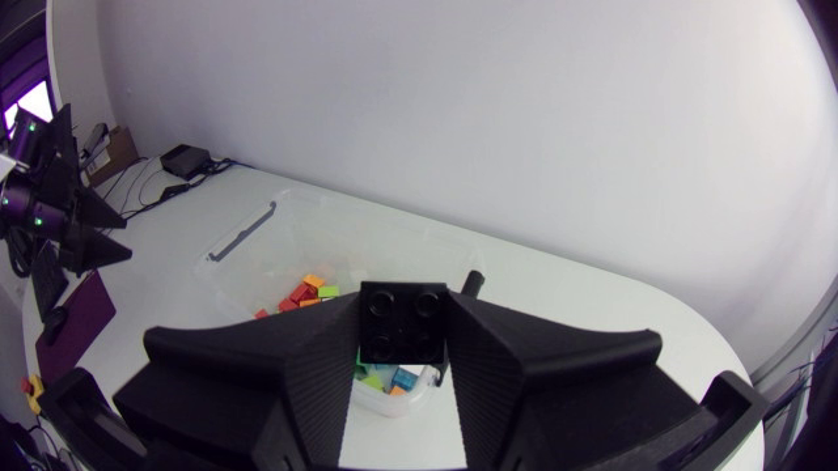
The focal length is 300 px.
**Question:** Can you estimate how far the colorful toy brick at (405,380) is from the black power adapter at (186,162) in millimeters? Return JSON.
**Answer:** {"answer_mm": 905}

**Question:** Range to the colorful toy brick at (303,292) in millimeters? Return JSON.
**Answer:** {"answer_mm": 423}

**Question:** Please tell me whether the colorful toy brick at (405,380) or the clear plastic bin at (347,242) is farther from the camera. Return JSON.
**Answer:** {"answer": "clear plastic bin"}

